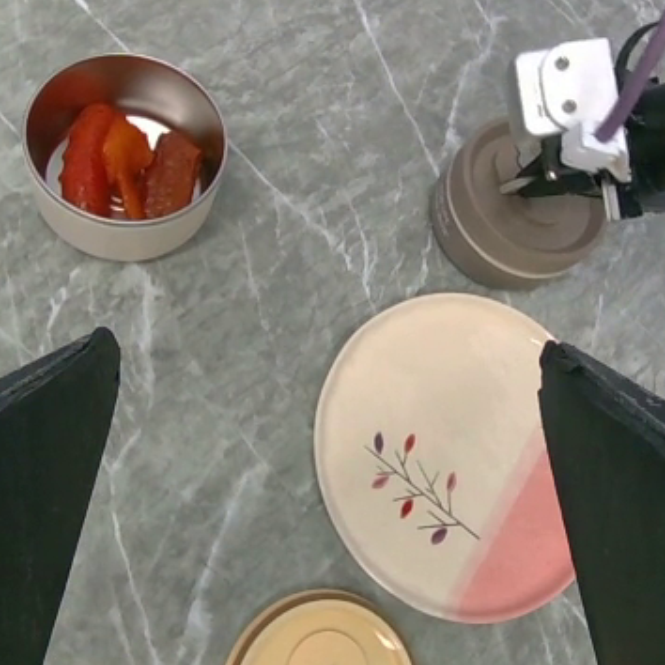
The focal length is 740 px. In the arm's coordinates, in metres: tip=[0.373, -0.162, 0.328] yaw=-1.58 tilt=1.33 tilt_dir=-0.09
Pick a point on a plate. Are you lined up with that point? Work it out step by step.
Plate: pixel (436, 479)
Spot straight below the gripper: (185, 519)
Offset right in the image ≈ 0.153 m
Offset up in the image ≈ 0.030 m
Image right, in the arm's axes = (cos(yaw), sin(yaw)) = (cos(-1.58), sin(-1.58)) = (-0.009, -1.000)
Image up, in the arm's axes = (-sin(yaw), cos(yaw)) = (1.000, -0.009)
Move = offset right · image right + offset up · image up = 0.153 · (-0.009, -1.000) + 0.030 · (1.000, -0.009) = (0.029, -0.153) m
Goal = tip + move = (0.373, -0.162) + (0.029, -0.153) = (0.402, -0.315) m
Distance to move = √(0.029² + (-0.153)²) = 0.156 m
Lined up (within 0.02 m)? 0.156 ≥ 0.02, so no
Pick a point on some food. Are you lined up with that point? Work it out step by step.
Food: pixel (173, 177)
Spot straight below the gripper: (185, 519)
Offset right in the image ≈ -0.032 m
Offset up in the image ≈ 0.201 m
Image right, in the arm's axes = (cos(yaw), sin(yaw)) = (cos(-1.58), sin(-1.58)) = (-0.009, -1.000)
Image up, in the arm's axes = (-sin(yaw), cos(yaw)) = (1.000, -0.009)
Move = offset right · image right + offset up · image up = -0.032 · (-0.009, -1.000) + 0.201 · (1.000, -0.009) = (0.201, 0.030) m
Goal = tip + move = (0.373, -0.162) + (0.201, 0.030) = (0.574, -0.132) m
Distance to move = √(0.201² + 0.030²) = 0.203 m
Lined up (within 0.02 m)? 0.203 ≥ 0.02, so no
